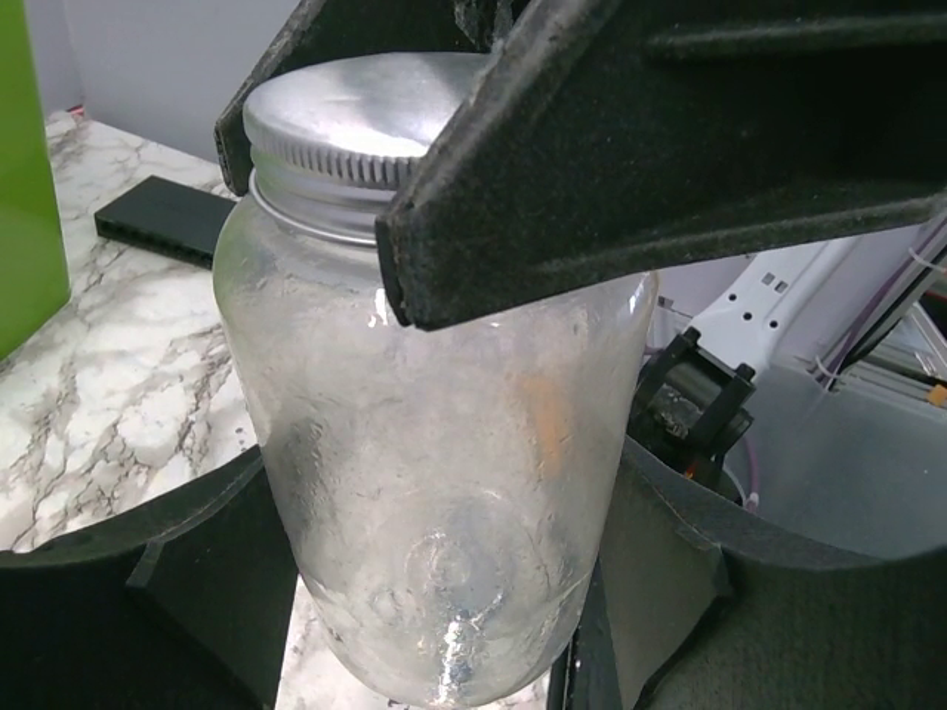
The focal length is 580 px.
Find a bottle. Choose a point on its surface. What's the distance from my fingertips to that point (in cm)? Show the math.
Where the fingertips would meet: pixel (452, 435), depth: about 14.9 cm
Bottle: pixel (441, 465), depth: about 7.7 cm
Forward = object depth - fingertip depth = 7.7 - 14.9 = -7.2 cm
Right of the fingertips: about 0.2 cm
Down from the fingertips: about -0.5 cm
Total distance = sqrt(forward^2 + right^2 + down^2) = sqrt((-7.2)^2 + 0.2^2 + (-0.5)^2) = 7.2 cm
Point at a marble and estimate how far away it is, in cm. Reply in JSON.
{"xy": [123, 407], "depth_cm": 44.0}
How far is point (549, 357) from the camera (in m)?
0.07
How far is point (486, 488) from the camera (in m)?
0.08
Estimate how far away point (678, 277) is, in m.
0.75
